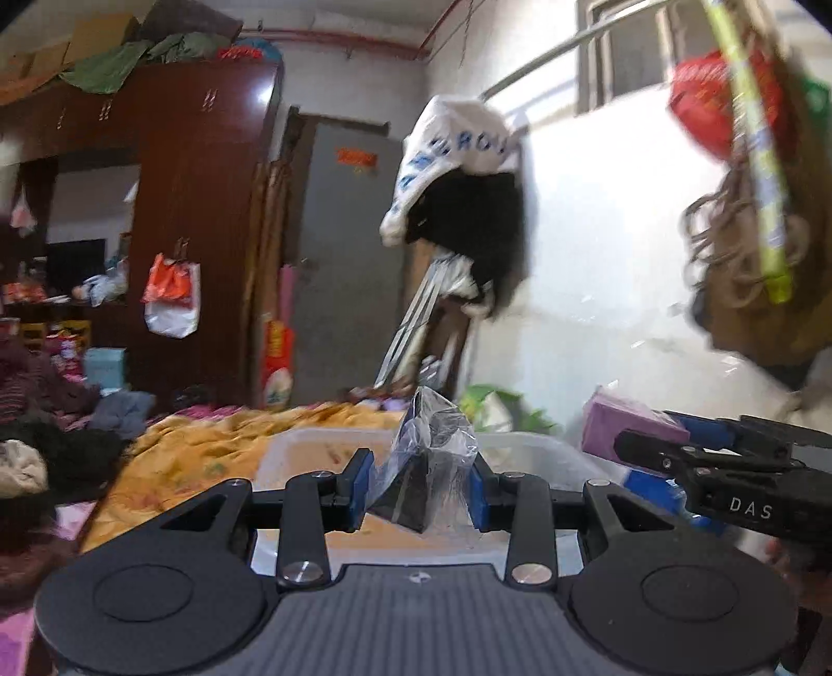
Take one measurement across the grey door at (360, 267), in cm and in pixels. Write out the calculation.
True size ≈ 73.5 cm
Edge pixels: (298, 262), (403, 272)
Size in the image = √((403 − 298)² + (272 − 262)²) = 105 px
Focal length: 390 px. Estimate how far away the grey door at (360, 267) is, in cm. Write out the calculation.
Depth = focal length × true size / size in the image = 390 × 73.5 / 105 = 273.0 cm
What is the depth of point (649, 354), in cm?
78.2
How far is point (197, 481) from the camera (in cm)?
82.1
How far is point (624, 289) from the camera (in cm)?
85.8
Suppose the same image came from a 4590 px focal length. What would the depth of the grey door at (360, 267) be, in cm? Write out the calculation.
Depth = focal length × true size / size in the image = 4590 × 73.5 / 105 = 3213.0 cm
